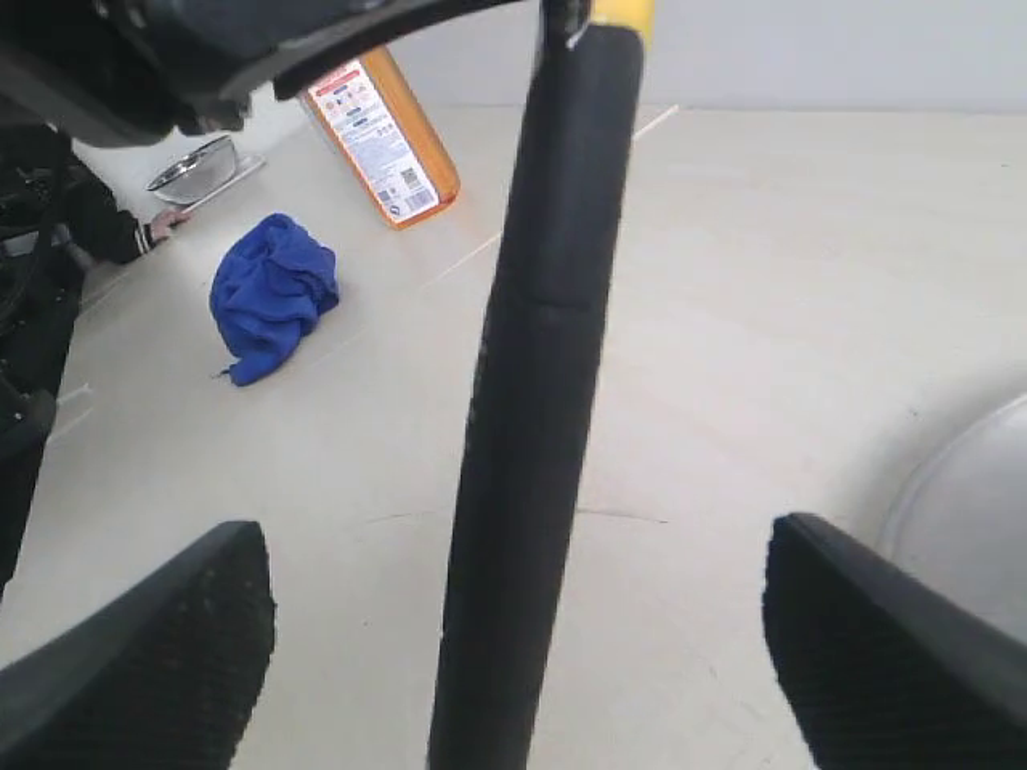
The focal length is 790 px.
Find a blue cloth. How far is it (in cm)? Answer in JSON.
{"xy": [275, 295], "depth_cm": 74.8}
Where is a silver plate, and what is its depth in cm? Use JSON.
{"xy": [971, 514], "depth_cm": 27.3}
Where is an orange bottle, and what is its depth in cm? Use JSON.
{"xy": [387, 135], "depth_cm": 82.7}
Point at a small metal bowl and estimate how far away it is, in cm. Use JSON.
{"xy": [198, 169], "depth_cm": 179.9}
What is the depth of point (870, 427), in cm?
33.8
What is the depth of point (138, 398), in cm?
83.9
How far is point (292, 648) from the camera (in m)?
0.399
